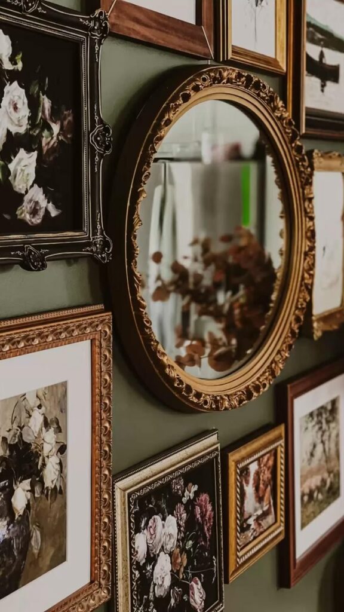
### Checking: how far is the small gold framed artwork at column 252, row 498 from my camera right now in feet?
I'd estimate 6.2 ft.

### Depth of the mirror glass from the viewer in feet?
I'd say 5.8 ft.

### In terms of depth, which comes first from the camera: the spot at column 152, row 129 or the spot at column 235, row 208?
The spot at column 152, row 129 is closer to the camera.

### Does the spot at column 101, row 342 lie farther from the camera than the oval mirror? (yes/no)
no

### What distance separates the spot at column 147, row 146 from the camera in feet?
That's 5.1 ft.

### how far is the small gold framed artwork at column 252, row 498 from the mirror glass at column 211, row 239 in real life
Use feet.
I get 1.6 ft.

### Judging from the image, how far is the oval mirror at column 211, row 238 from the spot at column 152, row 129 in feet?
Somewhere around 0.9 ft.

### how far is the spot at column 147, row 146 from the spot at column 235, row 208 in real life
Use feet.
approx 1.1 ft

